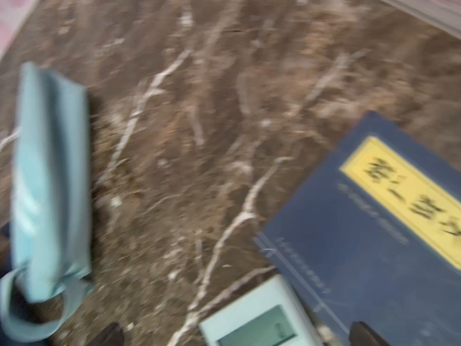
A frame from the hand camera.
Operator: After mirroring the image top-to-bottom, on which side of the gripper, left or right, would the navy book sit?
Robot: right
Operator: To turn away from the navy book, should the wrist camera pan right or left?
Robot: left
